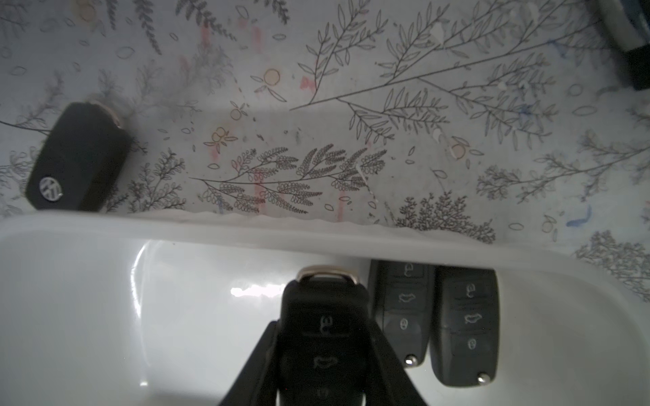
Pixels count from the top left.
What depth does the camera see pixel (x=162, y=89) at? 12.8 centimeters
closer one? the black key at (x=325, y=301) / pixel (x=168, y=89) The black key at (x=325, y=301)
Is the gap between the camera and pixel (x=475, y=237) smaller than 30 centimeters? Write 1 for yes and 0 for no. 1
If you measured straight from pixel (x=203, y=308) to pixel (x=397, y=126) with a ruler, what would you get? 15.4 centimeters
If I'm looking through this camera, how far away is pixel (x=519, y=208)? 12.6 centimeters
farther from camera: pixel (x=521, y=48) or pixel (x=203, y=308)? Pixel (x=203, y=308)
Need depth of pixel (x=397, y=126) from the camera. 12.4 centimeters
